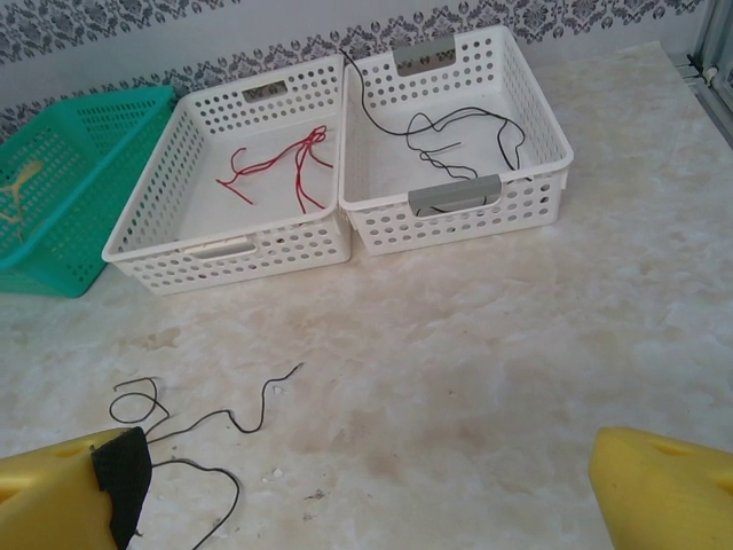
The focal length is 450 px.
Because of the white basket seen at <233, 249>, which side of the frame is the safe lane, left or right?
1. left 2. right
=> 2
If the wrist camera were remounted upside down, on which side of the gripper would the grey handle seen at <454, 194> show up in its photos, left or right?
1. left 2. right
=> 1
